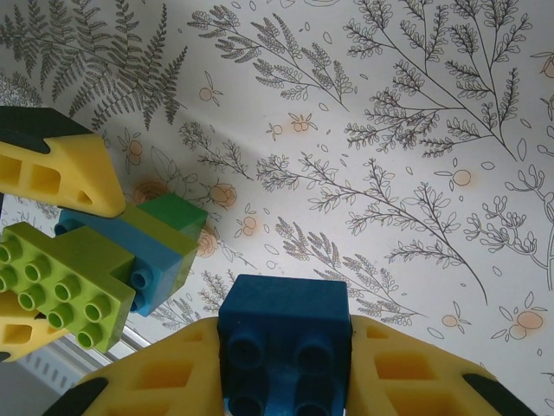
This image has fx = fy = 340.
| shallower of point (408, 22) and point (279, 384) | point (279, 384) |
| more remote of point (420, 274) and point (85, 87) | point (85, 87) |
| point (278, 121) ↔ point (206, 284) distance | 5.1 inches |
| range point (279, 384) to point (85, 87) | 9.6 inches |
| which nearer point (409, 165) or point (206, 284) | point (409, 165) |
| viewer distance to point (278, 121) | 8.1 inches |
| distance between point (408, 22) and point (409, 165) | 2.9 inches |
